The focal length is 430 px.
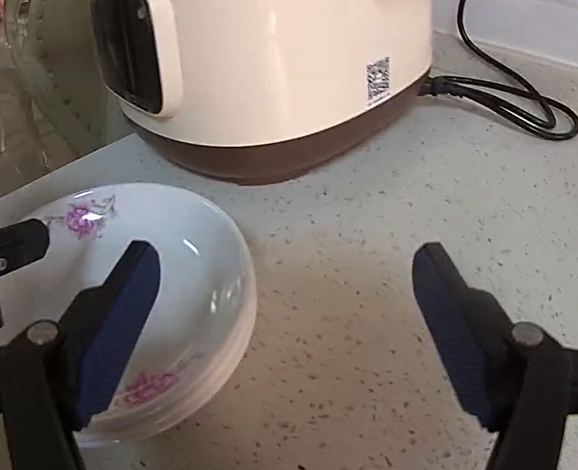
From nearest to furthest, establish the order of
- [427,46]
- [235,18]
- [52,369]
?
[52,369] → [235,18] → [427,46]

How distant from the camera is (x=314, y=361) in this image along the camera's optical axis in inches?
7.29

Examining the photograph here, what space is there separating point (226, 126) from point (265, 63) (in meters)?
0.044

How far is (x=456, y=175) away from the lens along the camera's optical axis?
0.891 feet

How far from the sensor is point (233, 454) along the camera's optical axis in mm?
155

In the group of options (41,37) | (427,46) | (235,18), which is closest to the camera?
(235,18)

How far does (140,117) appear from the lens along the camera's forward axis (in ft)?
0.879

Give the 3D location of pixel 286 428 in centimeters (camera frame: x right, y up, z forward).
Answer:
(-0.1, -8.0, 16.2)

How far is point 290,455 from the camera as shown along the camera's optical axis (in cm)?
15.4

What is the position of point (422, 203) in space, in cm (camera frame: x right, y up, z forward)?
(8.3, 1.7, 25.6)

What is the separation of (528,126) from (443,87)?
0.259 ft

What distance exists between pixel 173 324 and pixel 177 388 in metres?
0.035

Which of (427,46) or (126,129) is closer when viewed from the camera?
(427,46)

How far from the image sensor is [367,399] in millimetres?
169

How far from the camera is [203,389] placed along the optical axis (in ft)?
0.525

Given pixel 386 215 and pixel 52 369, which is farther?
pixel 386 215

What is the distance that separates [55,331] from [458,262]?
0.197m

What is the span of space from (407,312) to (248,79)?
148 mm

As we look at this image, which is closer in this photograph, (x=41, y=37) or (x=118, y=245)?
(x=118, y=245)

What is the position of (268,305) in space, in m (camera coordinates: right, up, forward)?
(-0.010, -0.035, 0.211)

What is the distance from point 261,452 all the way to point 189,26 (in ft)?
0.677

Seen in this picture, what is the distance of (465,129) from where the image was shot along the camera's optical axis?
0.315m

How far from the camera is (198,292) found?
18.6 cm
